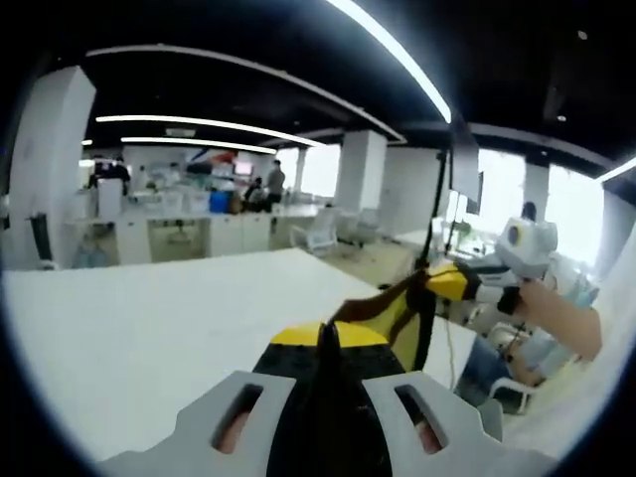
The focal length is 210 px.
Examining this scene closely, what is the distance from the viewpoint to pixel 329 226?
275.9cm

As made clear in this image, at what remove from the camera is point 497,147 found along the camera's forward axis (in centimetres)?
310.4

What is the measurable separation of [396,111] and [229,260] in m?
3.86

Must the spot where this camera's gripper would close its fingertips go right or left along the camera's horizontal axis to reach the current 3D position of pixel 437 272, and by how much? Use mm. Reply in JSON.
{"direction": "right", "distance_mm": 134}

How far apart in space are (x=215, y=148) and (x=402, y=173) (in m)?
6.96

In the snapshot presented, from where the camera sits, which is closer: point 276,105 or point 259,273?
point 259,273

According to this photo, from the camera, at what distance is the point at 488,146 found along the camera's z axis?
10.664 ft

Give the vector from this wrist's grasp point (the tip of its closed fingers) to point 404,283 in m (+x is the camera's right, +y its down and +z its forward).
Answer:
(0.088, 0.005, 0.090)

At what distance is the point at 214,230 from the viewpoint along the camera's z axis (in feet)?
7.14

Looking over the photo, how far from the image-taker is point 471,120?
2772 millimetres

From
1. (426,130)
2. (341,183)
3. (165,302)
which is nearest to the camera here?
(165,302)

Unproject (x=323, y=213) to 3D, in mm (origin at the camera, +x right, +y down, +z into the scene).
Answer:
(-42, -257, 2703)

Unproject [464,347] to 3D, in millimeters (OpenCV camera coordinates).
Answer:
(486, 403, 545)

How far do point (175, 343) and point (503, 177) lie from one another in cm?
511.1

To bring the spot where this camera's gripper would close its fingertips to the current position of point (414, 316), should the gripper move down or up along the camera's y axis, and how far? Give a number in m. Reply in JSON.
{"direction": "down", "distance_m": 0.053}

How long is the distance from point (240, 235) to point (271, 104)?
2.98 m

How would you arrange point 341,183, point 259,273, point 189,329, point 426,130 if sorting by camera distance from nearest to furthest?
point 189,329
point 259,273
point 426,130
point 341,183

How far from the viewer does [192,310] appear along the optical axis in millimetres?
582

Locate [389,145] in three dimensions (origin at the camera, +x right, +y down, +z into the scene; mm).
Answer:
(1666, -2343, 5141)

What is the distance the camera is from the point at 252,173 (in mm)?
5184

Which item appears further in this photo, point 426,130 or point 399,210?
point 399,210

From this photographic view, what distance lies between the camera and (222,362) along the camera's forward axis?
41.6 centimetres

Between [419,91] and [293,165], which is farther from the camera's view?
[293,165]

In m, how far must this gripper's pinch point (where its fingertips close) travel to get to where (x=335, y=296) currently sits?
0.78

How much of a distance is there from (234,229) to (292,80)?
2.17 metres

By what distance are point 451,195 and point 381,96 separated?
2.69 metres

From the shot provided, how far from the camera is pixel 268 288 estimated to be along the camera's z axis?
854 mm
